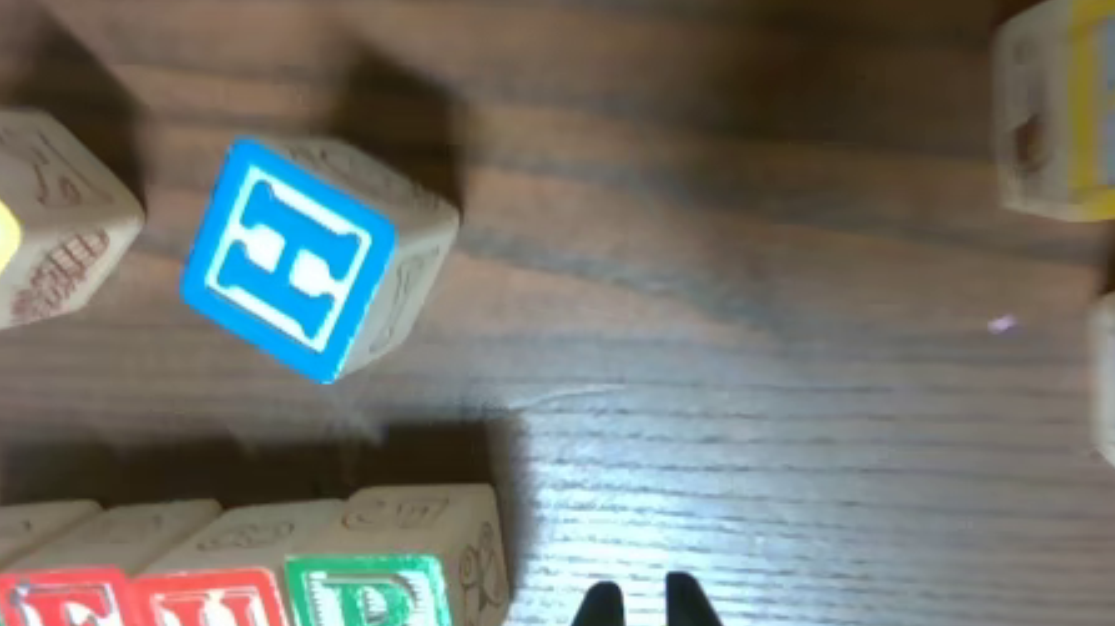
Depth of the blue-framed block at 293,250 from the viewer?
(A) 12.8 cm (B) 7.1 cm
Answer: (A)
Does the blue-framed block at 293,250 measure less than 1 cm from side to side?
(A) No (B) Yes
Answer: (A)
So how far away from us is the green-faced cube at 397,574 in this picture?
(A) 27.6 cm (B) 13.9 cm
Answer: (B)
